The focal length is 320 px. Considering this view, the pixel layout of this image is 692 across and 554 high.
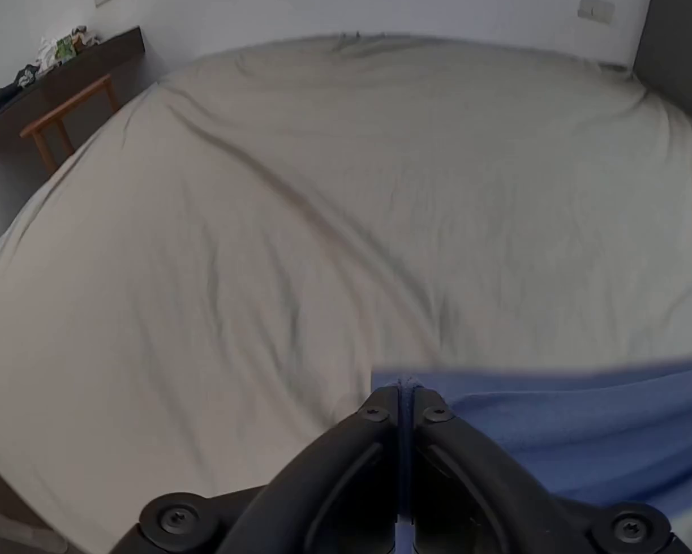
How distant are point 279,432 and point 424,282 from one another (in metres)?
0.185

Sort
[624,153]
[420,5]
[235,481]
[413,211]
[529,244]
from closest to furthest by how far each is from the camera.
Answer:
1. [235,481]
2. [529,244]
3. [413,211]
4. [624,153]
5. [420,5]

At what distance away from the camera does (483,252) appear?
31.1cm

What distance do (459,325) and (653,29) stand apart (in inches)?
60.25

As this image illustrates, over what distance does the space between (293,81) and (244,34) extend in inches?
28.16

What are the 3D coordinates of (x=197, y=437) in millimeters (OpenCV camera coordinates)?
(-129, 133, 236)

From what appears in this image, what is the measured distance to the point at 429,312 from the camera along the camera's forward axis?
278mm

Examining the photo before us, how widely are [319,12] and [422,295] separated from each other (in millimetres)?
1265

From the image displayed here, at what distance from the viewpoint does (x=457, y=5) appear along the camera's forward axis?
875mm

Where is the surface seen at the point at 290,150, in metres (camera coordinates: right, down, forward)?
(-0.092, -0.194, 0.476)

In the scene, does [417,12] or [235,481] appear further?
[417,12]

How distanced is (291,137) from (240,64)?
0.688 meters

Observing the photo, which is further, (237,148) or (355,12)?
(355,12)

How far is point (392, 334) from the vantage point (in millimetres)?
270

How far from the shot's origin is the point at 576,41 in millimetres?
842

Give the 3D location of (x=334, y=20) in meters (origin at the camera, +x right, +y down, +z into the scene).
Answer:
(-0.095, -0.993, 1.002)

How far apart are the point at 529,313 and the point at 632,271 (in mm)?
159

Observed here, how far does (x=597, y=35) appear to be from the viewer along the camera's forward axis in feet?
2.575

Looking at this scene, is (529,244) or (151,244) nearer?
(529,244)

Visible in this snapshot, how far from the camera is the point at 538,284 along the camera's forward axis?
0.279 meters

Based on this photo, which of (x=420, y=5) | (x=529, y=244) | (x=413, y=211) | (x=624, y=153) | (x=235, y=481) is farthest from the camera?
(x=420, y=5)

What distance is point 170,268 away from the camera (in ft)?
1.147

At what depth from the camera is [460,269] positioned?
0.992 feet
